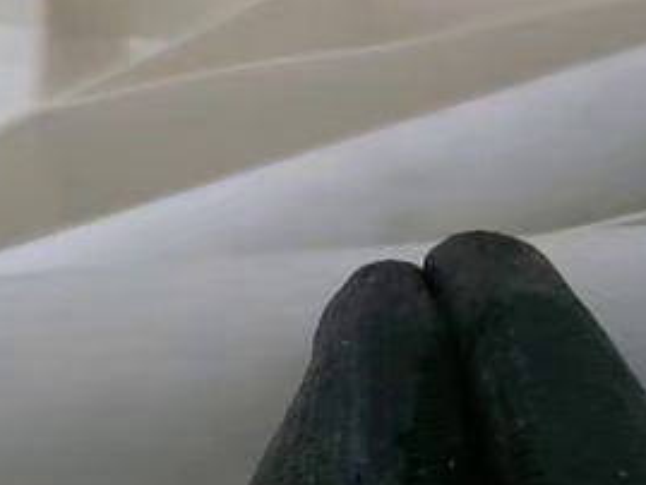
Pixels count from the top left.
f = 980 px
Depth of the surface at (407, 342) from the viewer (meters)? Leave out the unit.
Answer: 0.076
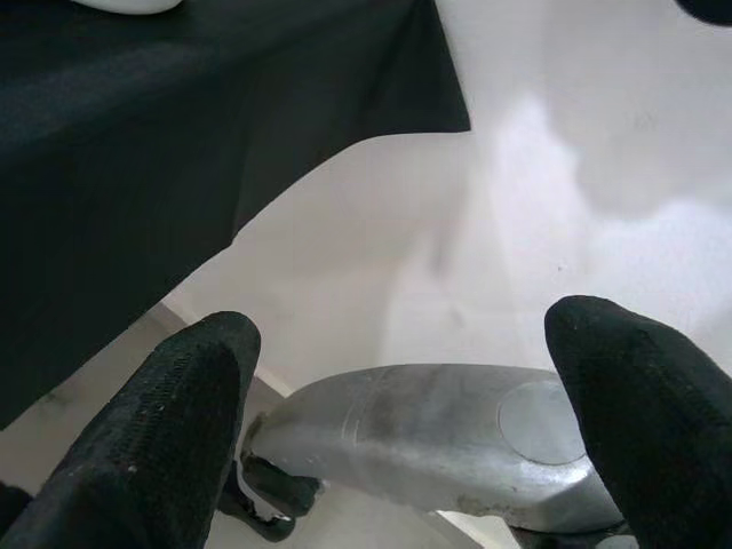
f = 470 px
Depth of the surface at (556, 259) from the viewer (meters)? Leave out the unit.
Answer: 0.432
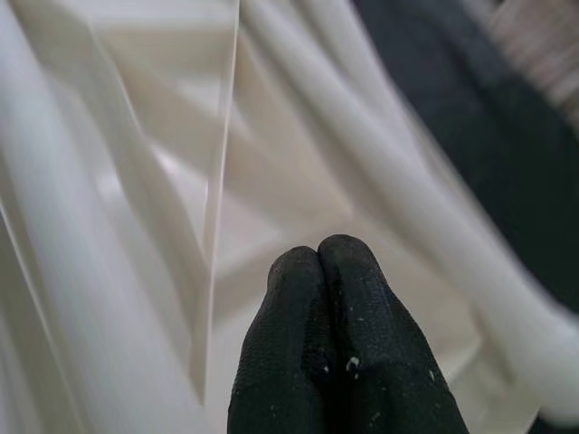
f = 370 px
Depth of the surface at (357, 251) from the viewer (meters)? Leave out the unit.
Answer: 0.082
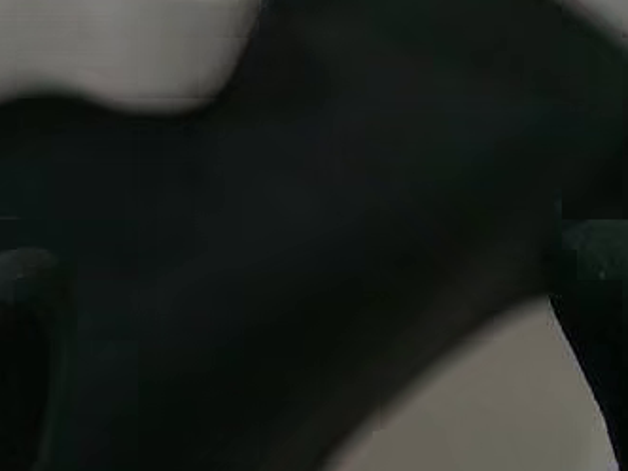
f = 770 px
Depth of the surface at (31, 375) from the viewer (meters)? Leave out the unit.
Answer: 0.082
